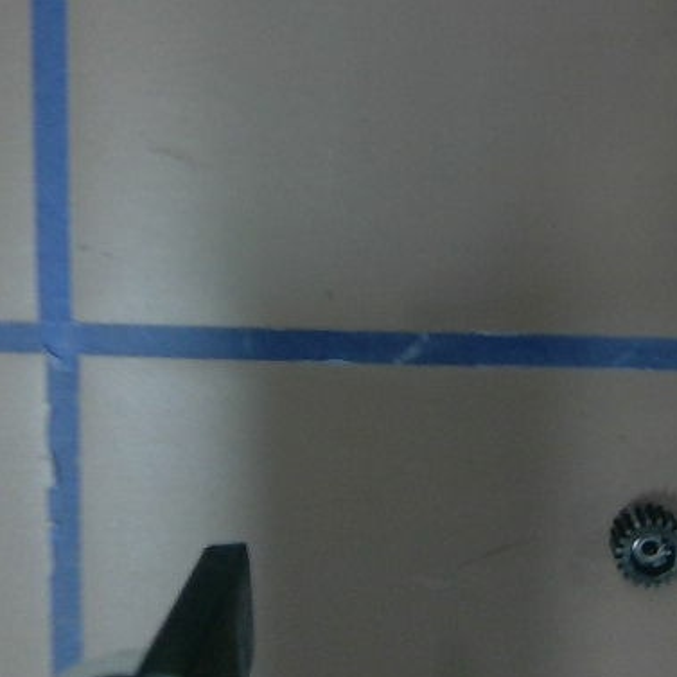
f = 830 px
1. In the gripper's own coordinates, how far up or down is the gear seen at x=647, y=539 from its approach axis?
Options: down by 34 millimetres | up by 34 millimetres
down by 34 millimetres
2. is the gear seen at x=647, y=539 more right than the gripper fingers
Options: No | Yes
Yes
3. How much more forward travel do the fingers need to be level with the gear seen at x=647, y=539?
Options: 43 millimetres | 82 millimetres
82 millimetres
